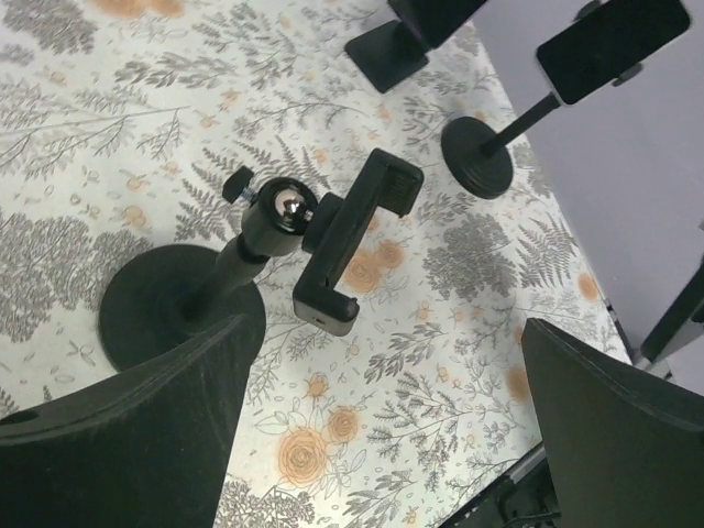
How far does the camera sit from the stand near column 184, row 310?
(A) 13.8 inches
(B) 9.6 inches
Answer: A
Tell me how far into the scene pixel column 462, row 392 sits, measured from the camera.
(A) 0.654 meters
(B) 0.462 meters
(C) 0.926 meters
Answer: B
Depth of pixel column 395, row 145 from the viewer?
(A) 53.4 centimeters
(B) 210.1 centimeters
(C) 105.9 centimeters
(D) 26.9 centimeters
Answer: A
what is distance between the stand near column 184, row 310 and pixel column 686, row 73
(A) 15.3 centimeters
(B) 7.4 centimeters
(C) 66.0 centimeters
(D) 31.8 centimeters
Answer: C
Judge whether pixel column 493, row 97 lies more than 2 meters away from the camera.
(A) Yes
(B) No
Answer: B
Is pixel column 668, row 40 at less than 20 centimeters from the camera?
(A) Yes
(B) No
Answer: B
